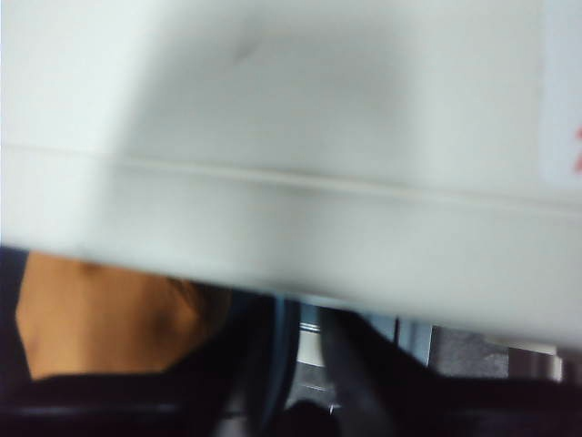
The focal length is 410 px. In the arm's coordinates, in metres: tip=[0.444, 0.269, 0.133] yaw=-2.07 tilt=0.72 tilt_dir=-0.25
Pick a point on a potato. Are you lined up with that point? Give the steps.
Potato: pixel (101, 319)
Going straight down, the gripper lands at: (298, 296)
Gap right in the image ≈ -0.048 m
Gap up in the image ≈ -0.009 m
Image right, in the arm's axes = (cos(yaw), sin(yaw)) = (cos(-2.07), sin(-2.07)) = (-0.479, -0.878)
Image up, in the arm's axes = (-sin(yaw), cos(yaw)) = (0.878, -0.479)
Move = gap right · image right + gap up · image up = -0.048 · (-0.479, -0.878) + (-0.009) · (0.878, -0.479) = (0.015, 0.046) m
Goal = tip + move = (0.444, 0.269) + (0.015, 0.046) = (0.459, 0.315) m
Length of the move = √(0.015² + 0.046²) = 0.048 m
Lined up (within 0.02 m)? 0.048 ≥ 0.02, so no
